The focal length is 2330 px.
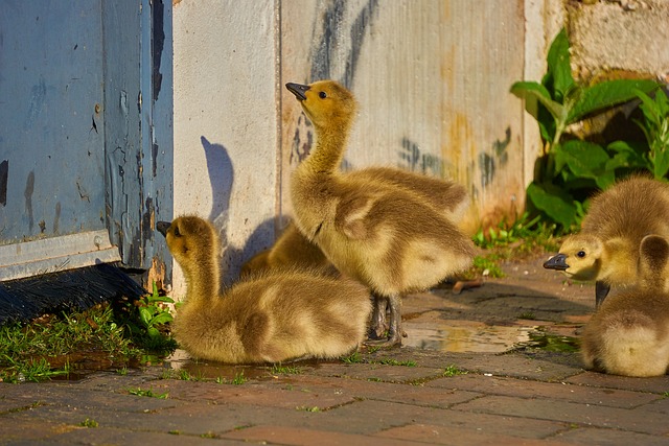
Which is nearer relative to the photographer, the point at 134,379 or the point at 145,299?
the point at 134,379

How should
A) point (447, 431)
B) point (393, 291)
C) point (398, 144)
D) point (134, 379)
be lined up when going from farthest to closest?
1. point (398, 144)
2. point (393, 291)
3. point (134, 379)
4. point (447, 431)

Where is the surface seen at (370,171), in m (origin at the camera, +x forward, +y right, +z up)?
(14.72, 0.23, 0.32)

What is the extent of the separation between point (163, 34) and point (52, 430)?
5.93m

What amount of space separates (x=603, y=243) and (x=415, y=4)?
522cm

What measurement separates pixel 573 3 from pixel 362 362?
11764 millimetres

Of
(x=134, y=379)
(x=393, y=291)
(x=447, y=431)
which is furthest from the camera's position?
(x=393, y=291)

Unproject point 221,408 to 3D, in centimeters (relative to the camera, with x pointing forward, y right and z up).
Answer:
(949, -46, -76)

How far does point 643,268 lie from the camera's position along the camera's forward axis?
1207cm

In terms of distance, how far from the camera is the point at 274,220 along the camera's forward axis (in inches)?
643

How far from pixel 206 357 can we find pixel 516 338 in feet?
7.68

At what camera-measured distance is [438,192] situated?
14.8 meters

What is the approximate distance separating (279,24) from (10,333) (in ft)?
14.1

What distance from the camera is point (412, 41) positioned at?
1931 centimetres

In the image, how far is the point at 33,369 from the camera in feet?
36.7

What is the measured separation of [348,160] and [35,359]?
6147 millimetres

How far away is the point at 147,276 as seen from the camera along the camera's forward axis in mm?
14211

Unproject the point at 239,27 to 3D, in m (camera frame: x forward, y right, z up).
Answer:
(15.52, -0.63, 1.30)

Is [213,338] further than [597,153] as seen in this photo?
No

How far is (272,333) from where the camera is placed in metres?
11.8

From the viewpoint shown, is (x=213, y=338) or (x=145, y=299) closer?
(x=213, y=338)

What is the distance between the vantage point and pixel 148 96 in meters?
14.0

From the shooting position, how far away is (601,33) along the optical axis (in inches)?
917
